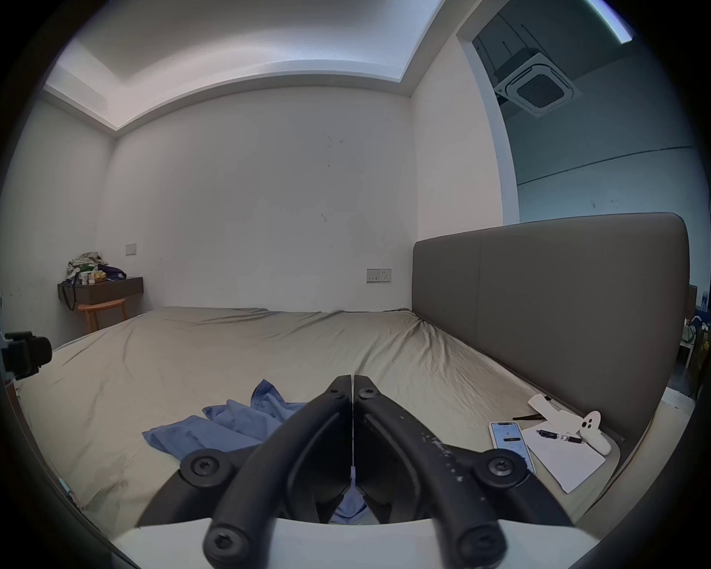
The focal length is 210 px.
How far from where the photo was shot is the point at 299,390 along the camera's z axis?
532mm

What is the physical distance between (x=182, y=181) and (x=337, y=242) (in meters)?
1.39

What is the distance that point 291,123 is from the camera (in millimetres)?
1283

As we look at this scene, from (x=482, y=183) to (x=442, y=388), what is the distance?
0.85 m

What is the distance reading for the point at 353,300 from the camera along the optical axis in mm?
1484

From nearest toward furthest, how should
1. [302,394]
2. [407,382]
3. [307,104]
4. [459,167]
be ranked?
[302,394], [407,382], [459,167], [307,104]

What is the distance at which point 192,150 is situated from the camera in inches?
46.48

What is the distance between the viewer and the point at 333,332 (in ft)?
3.39

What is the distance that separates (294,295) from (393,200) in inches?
38.43

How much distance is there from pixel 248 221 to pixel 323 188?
571 millimetres

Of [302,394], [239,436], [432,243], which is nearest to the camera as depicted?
[239,436]

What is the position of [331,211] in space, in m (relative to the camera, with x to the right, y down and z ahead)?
(-0.166, -0.500, 1.401)

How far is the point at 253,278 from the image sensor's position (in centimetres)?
137.7

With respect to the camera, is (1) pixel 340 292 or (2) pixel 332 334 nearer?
(2) pixel 332 334

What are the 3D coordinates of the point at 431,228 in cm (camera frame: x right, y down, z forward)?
(49.4, -36.2, 128.7)

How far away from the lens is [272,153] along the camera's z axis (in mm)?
1295

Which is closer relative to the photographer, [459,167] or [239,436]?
[239,436]

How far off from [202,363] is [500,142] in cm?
148.6

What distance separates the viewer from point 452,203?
40.88 inches

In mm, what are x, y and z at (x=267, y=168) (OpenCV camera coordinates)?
(-633, -835, 1306)

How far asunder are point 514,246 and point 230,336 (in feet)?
4.02

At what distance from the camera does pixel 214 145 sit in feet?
3.98

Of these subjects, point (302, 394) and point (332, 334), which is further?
point (332, 334)
